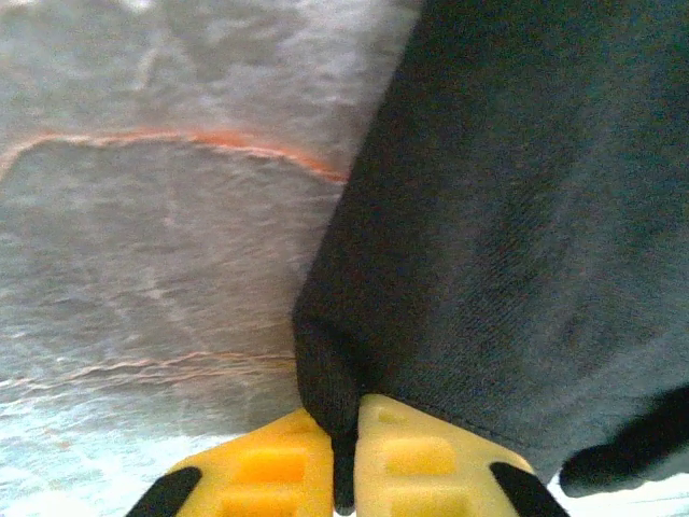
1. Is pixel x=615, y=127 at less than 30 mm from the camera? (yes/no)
no
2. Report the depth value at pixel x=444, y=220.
The depth is 64 mm.
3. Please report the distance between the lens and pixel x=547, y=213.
Pixel x=547, y=213 sits about 69 mm away.
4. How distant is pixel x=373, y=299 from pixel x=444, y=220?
Close to 18 mm.
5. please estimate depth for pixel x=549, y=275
Around 79 mm.
